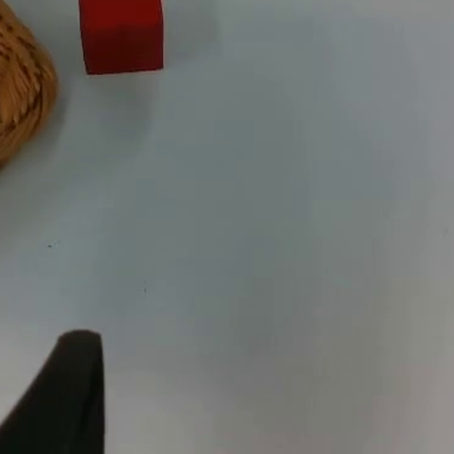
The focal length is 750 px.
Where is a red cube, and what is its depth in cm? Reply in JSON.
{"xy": [120, 15], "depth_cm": 42.8}
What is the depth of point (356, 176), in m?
0.433
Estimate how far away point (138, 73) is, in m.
0.469
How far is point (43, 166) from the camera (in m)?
0.442
